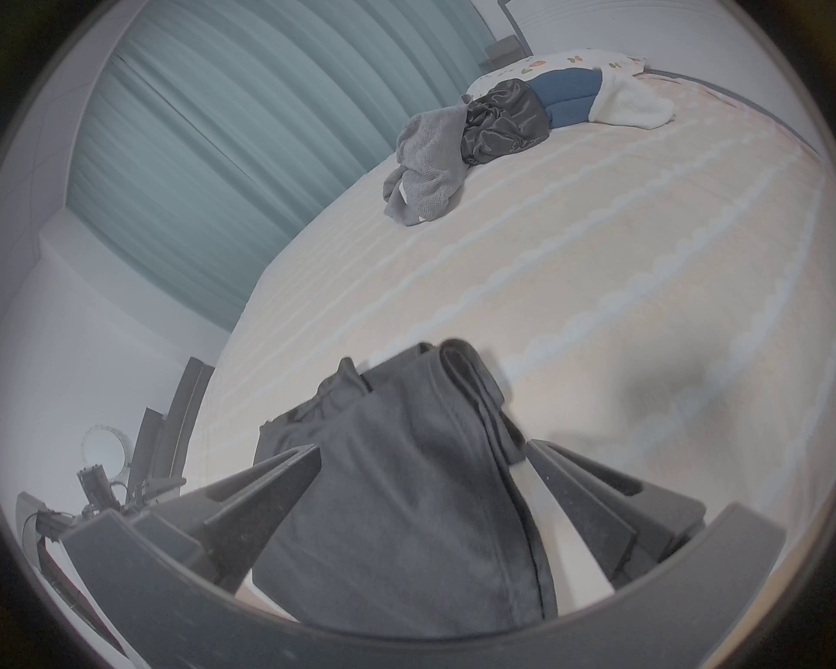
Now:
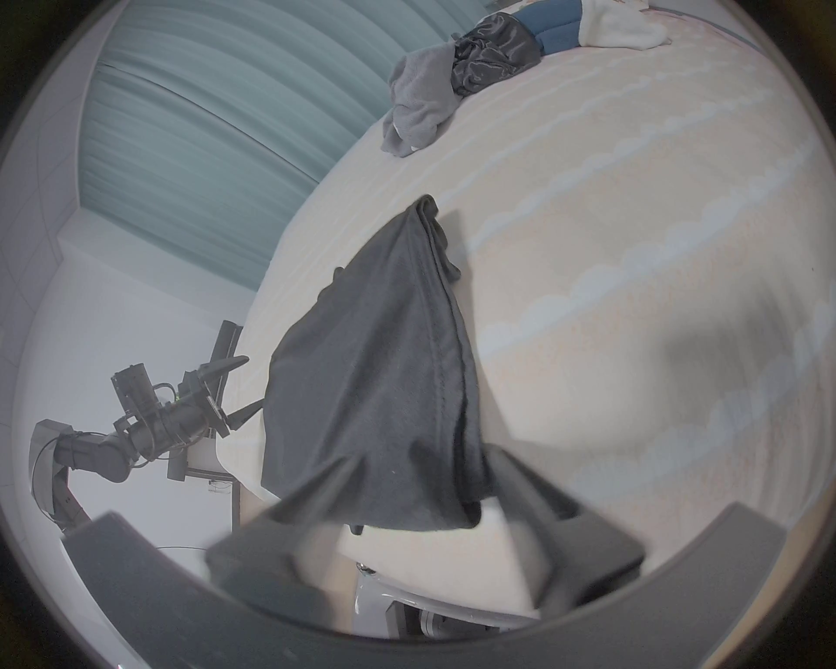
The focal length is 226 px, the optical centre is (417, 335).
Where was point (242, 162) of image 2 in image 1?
[229, 197]
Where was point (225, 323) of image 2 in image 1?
[192, 360]
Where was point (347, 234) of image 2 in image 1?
[345, 306]
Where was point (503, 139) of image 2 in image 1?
[533, 233]
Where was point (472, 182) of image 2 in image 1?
[505, 283]
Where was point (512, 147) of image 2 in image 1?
[545, 246]
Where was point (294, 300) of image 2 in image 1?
[280, 368]
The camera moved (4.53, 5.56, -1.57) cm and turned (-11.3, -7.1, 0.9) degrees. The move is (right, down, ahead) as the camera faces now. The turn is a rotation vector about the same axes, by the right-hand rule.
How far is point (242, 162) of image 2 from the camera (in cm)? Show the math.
Match in image 1: (229, 197)
Lens distortion: too large to triangulate
Estimated depth: about 105.3 cm
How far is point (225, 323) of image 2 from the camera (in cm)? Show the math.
Match in image 1: (192, 360)
Lens distortion: too large to triangulate
Estimated depth: about 195.6 cm
